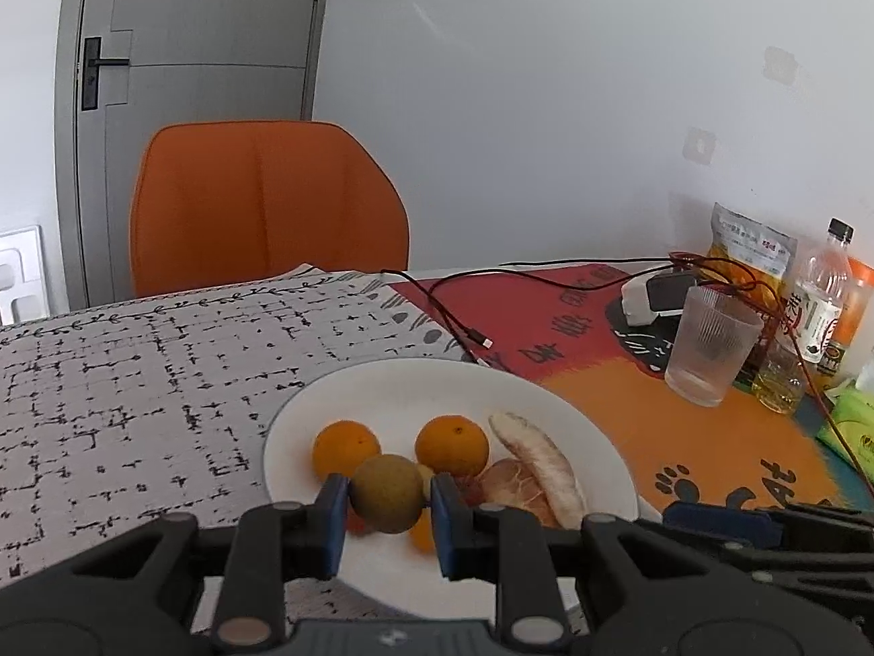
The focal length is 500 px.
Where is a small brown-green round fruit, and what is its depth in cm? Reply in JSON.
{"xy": [387, 482], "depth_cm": 14.8}
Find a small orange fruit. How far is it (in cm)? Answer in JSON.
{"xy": [454, 446], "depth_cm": 27.9}
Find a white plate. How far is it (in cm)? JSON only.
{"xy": [394, 397], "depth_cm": 33.1}
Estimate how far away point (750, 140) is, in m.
0.562
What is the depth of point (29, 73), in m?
1.004
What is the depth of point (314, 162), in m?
0.795
